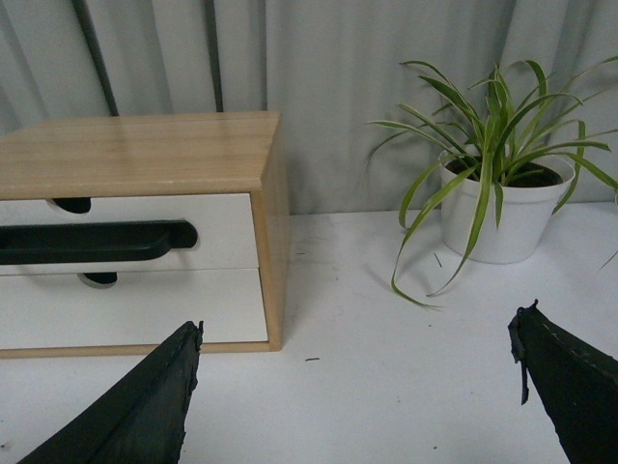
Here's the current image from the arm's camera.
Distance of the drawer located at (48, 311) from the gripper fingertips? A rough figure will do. Approximately 42 cm
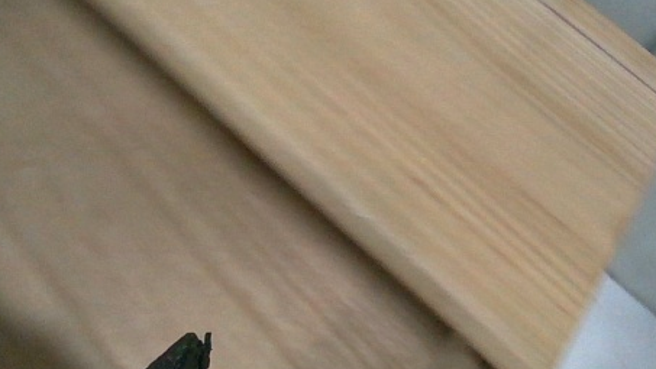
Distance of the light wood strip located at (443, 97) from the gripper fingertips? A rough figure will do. Approximately 16 cm
